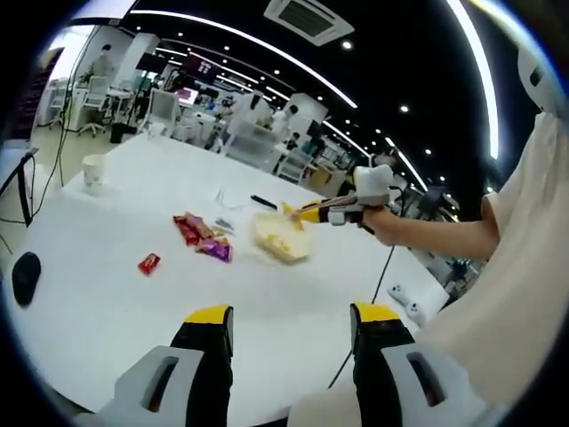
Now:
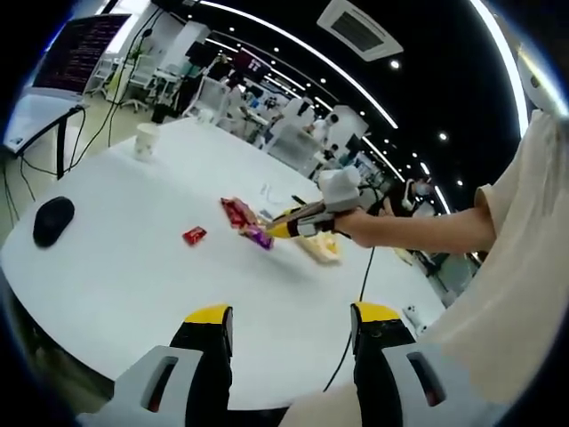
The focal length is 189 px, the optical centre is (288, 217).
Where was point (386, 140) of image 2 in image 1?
[347, 121]
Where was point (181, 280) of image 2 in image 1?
[144, 312]
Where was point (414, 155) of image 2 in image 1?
[378, 131]
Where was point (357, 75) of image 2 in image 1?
[311, 61]
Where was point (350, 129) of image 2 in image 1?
[309, 116]
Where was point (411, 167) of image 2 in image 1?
[376, 143]
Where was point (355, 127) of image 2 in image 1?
[314, 113]
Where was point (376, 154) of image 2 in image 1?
[339, 136]
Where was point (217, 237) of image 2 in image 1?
[173, 260]
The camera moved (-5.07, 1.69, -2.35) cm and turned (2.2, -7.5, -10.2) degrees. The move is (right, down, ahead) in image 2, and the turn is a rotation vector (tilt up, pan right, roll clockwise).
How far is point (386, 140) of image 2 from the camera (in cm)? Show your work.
Match in image 1: (347, 121)
Lens distortion: too large to triangulate
Depth by eye ≈ 478.8 cm
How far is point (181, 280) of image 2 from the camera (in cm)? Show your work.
Match in image 1: (144, 312)
Lens distortion: too large to triangulate
Depth by eye ≈ 23.9 cm
